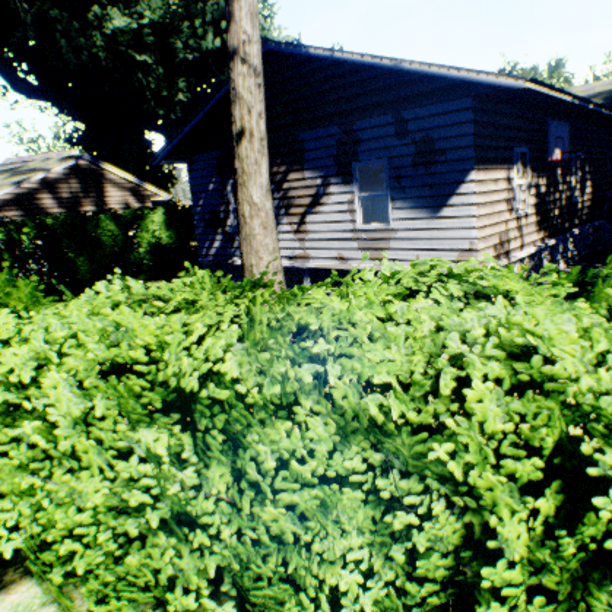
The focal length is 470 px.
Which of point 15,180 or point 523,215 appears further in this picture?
point 15,180

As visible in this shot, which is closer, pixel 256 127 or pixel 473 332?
pixel 473 332

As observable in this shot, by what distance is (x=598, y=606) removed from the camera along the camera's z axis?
7.42ft

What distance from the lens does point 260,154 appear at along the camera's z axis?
837 cm

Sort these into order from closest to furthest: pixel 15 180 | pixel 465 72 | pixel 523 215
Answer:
pixel 465 72
pixel 523 215
pixel 15 180

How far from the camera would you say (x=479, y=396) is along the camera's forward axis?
7.03 feet

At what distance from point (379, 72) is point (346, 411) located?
31.2 feet

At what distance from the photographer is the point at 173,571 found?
10.2 ft

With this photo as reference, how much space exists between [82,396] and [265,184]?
612 cm

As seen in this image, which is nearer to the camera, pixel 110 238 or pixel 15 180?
pixel 110 238

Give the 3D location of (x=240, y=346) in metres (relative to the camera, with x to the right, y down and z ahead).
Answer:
(-0.35, 0.22, 2.70)

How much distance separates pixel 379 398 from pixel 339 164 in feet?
32.3

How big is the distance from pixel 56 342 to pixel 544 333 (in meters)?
3.05

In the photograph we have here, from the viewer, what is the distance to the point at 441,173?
30.8ft

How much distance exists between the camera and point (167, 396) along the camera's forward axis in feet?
9.56

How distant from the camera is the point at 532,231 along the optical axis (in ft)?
37.6

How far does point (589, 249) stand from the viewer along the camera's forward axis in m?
16.1

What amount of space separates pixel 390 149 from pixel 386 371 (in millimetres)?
8772

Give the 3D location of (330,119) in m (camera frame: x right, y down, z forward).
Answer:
(0.64, -4.59, 11.11)

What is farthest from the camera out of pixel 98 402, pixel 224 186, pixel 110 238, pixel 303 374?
pixel 110 238

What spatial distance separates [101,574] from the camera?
10.3 ft

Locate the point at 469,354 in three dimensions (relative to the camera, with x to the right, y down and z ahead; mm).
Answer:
(777, 220, 2150)

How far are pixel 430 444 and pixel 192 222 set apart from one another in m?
22.5
